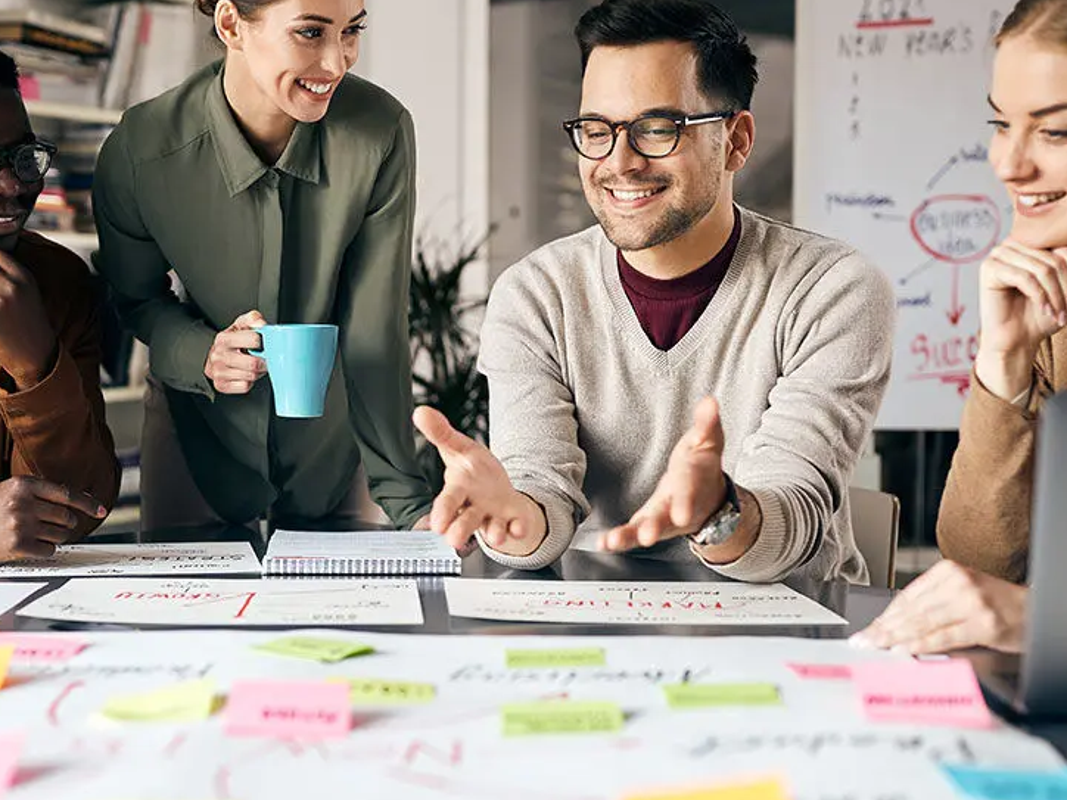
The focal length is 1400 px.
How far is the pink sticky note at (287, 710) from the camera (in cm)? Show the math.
Opposite edges: (224, 708), (353, 711)
Physical span ≈ 8.6 cm
Apparent span = √((353 − 224)² + (711 − 708)²) = 129 px
Depth = focal length × physical span / apparent span = 1400 × 8.6 / 129 = 93.3 cm
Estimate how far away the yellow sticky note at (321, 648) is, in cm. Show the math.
Opposite edges: (261, 642), (369, 655)
Physical span ≈ 8.7 cm
Apparent span = √((369 − 261)² + (655 − 642)²) = 109 px
Depth = focal length × physical span / apparent span = 1400 × 8.7 / 109 = 111.7 cm
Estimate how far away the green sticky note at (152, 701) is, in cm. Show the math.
Opposite edges: (100, 713), (217, 693)
Physical span ≈ 8.2 cm
Apparent span = √((217 − 100)² + (713 − 693)²) = 119 px
Depth = focal length × physical span / apparent span = 1400 × 8.2 / 119 = 96.5 cm
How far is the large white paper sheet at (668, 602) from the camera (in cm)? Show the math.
Opposite edges: (445, 599), (821, 605)
Physical span ≈ 35.1 cm
Apparent span = √((821 − 445)² + (605 − 599)²) = 376 px
Depth = focal length × physical span / apparent span = 1400 × 35.1 / 376 = 130.7 cm
